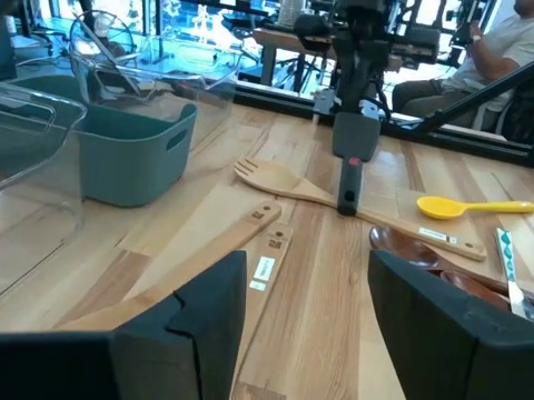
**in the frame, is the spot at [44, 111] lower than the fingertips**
no

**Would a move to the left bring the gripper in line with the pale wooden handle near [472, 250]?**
no

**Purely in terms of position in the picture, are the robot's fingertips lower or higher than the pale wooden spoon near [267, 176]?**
lower

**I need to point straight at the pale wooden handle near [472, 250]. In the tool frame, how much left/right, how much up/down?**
right: 19.7 cm, down: 12.3 cm

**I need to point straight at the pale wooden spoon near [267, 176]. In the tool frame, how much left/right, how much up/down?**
left: 2.5 cm, down: 7.0 cm

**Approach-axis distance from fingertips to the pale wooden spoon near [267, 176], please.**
35.4 cm

